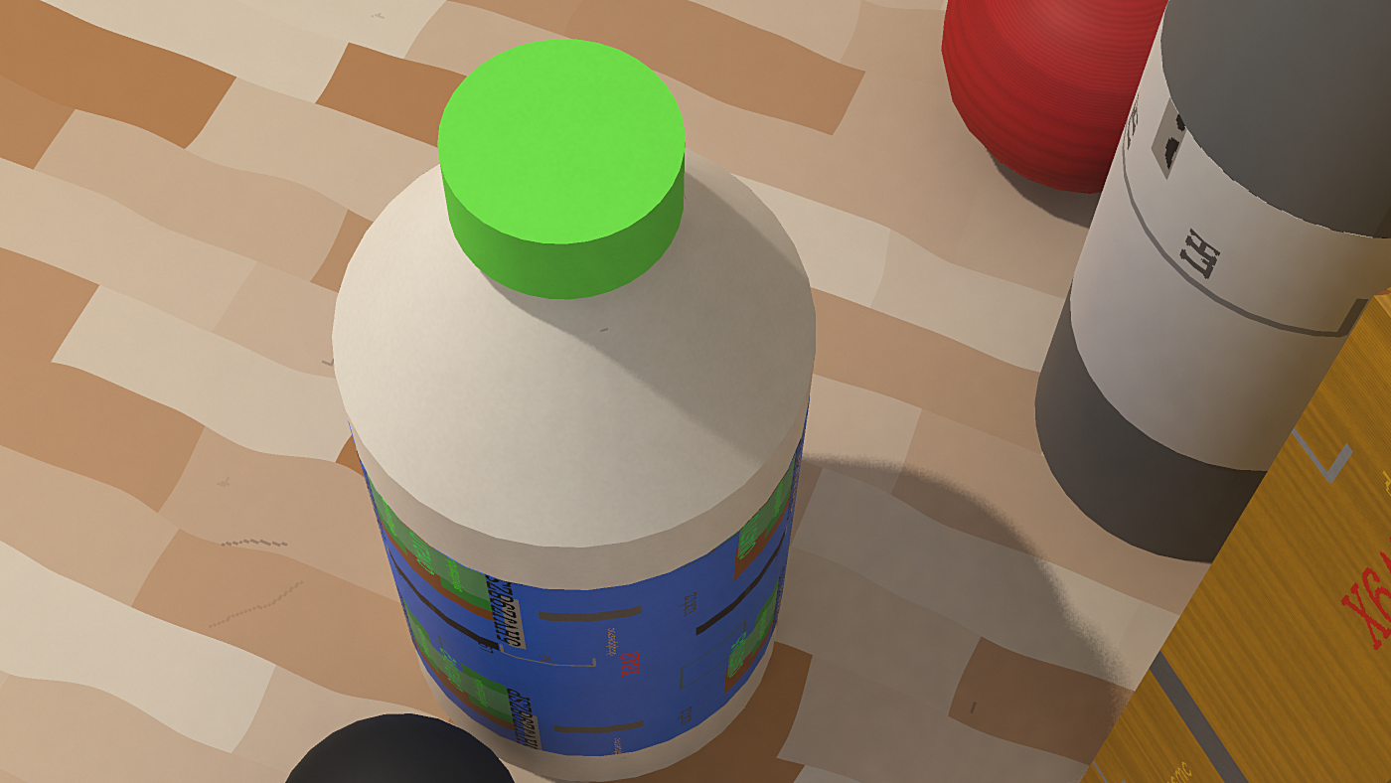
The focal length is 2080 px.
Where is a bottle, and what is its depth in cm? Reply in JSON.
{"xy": [580, 415], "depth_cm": 26.8}
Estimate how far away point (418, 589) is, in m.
0.32
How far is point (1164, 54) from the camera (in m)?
0.30
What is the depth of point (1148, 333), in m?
0.34
